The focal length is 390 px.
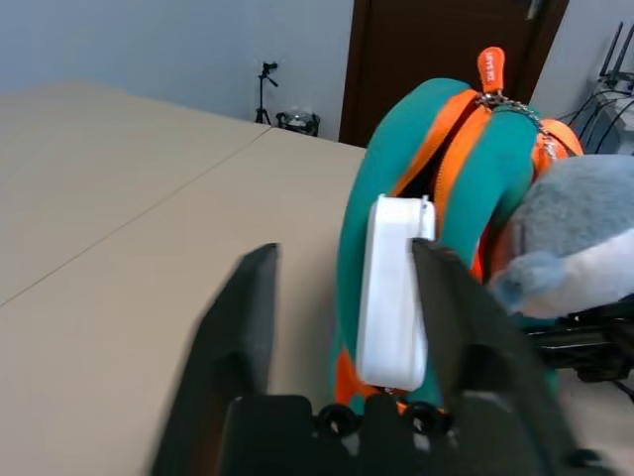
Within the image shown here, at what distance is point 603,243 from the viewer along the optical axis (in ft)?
0.499

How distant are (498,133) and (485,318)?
0.143 metres

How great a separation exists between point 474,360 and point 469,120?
163mm

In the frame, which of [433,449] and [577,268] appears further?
[577,268]

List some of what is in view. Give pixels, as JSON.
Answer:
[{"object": "metal chain", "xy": [516, 103]}]

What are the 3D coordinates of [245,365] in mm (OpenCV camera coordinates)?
(-15, 26, 80)

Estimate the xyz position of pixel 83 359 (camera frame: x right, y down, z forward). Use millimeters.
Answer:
(-197, 101, 329)

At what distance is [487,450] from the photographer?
0.196 feet

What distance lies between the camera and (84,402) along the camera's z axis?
0.986ft

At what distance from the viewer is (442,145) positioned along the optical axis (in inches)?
8.14

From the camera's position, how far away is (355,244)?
21.6cm

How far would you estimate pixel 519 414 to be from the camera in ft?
0.215

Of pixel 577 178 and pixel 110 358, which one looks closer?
pixel 577 178

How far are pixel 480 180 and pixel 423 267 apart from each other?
9.1cm

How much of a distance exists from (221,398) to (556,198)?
0.164 meters

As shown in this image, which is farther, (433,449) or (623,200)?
(623,200)

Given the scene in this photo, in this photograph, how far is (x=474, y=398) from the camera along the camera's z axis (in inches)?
2.66

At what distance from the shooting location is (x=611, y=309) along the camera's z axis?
0.775ft
